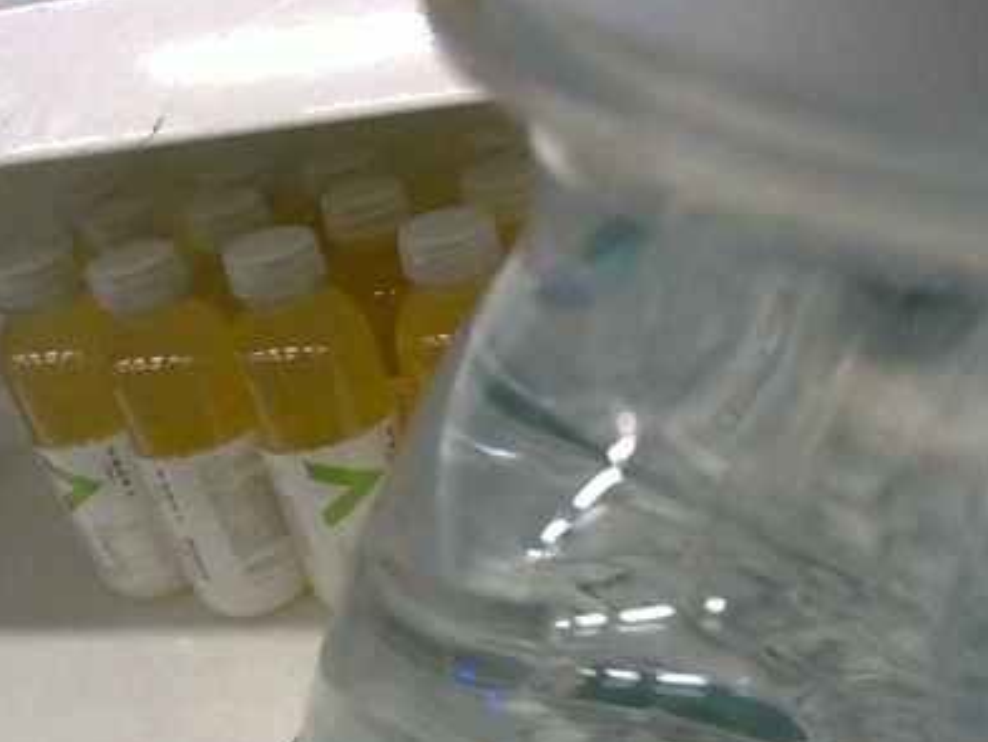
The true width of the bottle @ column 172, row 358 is 6 centimeters.
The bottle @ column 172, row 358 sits 44 centimeters from the camera.
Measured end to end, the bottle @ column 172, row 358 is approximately 19 centimeters.
